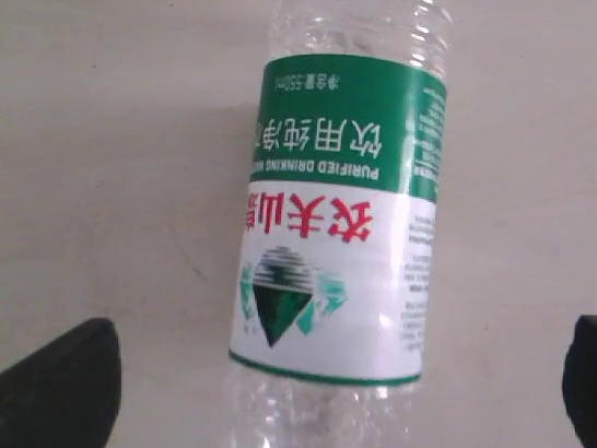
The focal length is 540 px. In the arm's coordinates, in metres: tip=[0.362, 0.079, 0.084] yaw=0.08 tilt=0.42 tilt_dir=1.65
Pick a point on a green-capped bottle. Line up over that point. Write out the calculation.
Green-capped bottle: at (334, 245)
Spot straight below the gripper: (344, 336)
Gap right in the image ~ -0.004 m
Gap up in the image ~ 0.024 m
Image right, in the arm's axes = (cos(yaw), sin(yaw)) = (cos(0.08), sin(0.08)) = (0.997, 0.080)
Image up, in the arm's axes = (-sin(yaw), cos(yaw)) = (-0.080, 0.997)
Move = gap right * image right + gap up * image up = -0.004 * (0.997, 0.080) + 0.024 * (-0.080, 0.997) = (-0.006, 0.024) m
New position = tip + move = (0.362, 0.079) + (-0.006, 0.024) = (0.356, 0.103) m
Length of the move = sqrt((-0.006)**2 + 0.024**2) = 0.025 m
Lined up already (within 0.02 m)? 0.025 >= 0.02, so no
